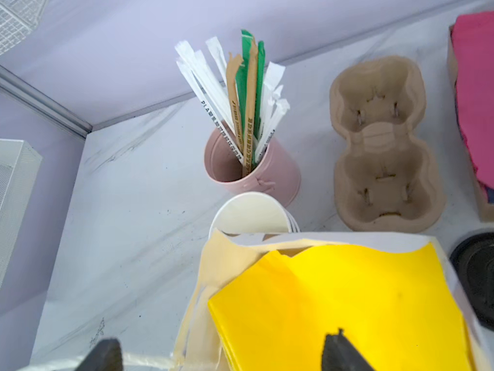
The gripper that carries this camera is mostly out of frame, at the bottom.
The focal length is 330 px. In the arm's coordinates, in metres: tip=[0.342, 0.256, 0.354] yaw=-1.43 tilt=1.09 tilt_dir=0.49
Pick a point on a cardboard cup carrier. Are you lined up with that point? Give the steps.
Cardboard cup carrier: at (384, 151)
Spot straight below the gripper: (393, 362)
Gap right in the picture ~ 0.047 m, ignoring height (the point only appears left of the landing spot because of the viewpoint)
Gap up in the picture ~ 0.195 m
Picture right, in the arm's axes = (cos(yaw), sin(yaw)) = (cos(-1.43), sin(-1.43)) = (0.140, -0.990)
Picture up, in the arm's axes = (-sin(yaw), cos(yaw)) = (0.990, 0.140)
Move = gap right * picture right + gap up * picture up = 0.047 * (0.140, -0.990) + 0.195 * (0.990, 0.140) = (0.200, -0.019) m
Target = tip + move = (0.342, 0.256) + (0.200, -0.019) = (0.542, 0.237) m
Length of the move = sqrt(0.200**2 + (-0.019)**2) = 0.201 m
Lined up (within 0.02 m)? 0.201 >= 0.02, so no
